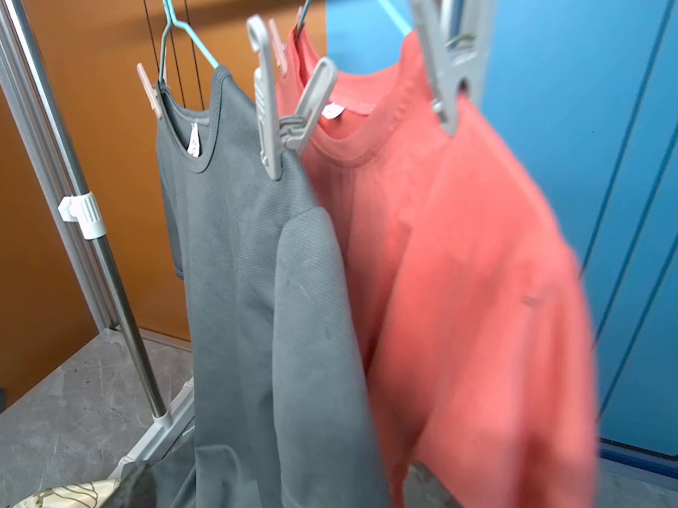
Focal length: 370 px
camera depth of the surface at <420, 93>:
0.174 metres
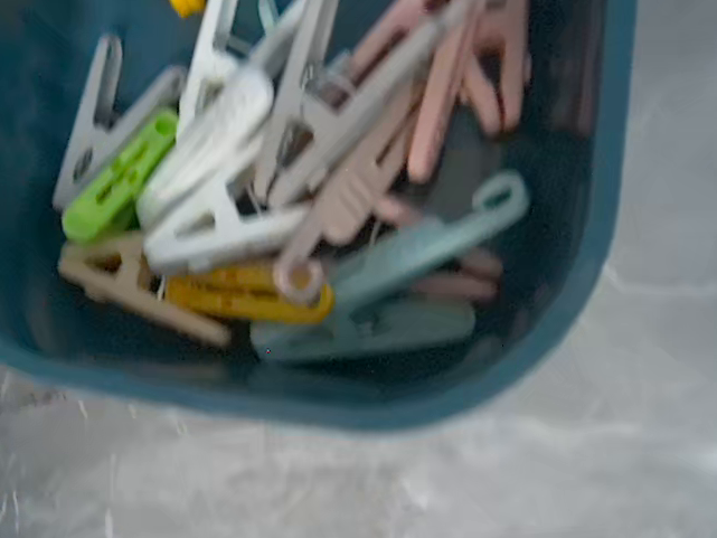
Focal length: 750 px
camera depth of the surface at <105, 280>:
0.216 metres
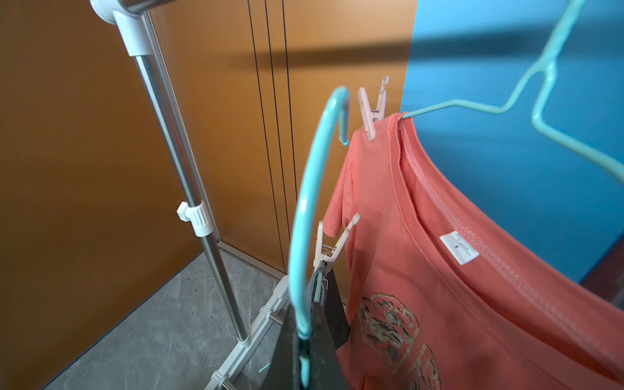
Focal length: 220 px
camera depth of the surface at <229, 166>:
0.620 metres
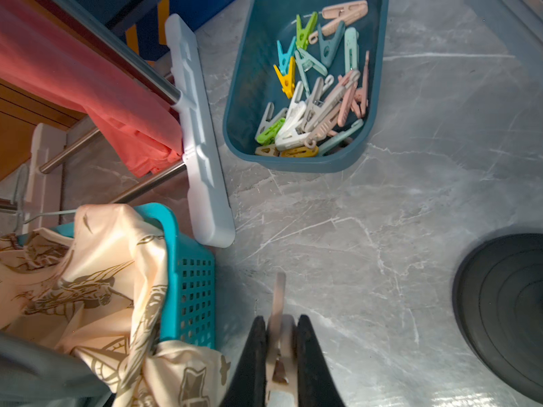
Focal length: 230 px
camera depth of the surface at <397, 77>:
0.256 metres
